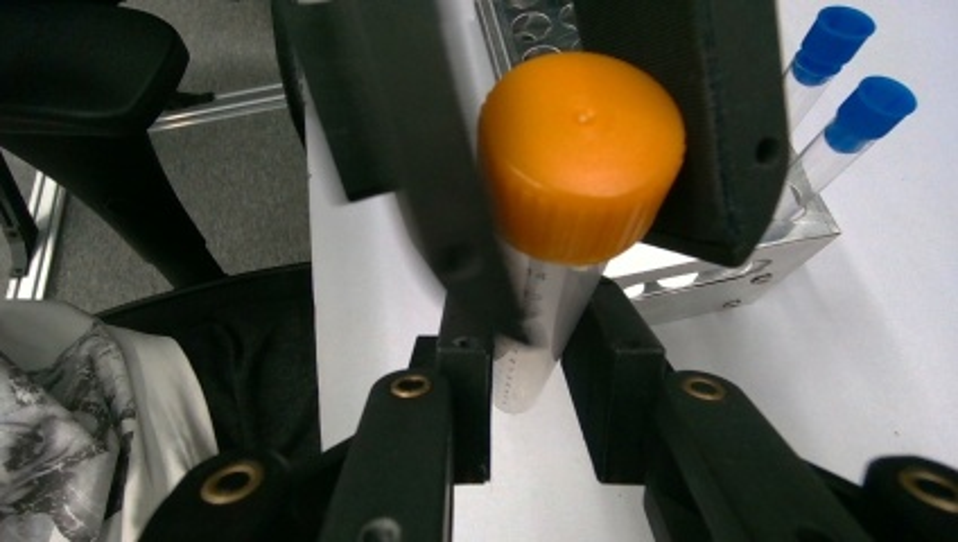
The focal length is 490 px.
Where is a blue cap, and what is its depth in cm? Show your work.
Location: (880, 105)
Edge pixels: (849, 98), (884, 133)
Apparent span = √((884 − 849)² + (133 − 98)²) = 49 px
Physical span ≈ 1.4 cm
Distance from the camera = focal length × physical span / apparent span = 490 × 1.4 / 49 = 14.0 cm
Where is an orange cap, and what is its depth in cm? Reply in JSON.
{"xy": [579, 118], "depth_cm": 4.7}
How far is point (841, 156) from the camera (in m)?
0.16
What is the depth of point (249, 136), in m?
1.20
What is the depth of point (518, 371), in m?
0.10
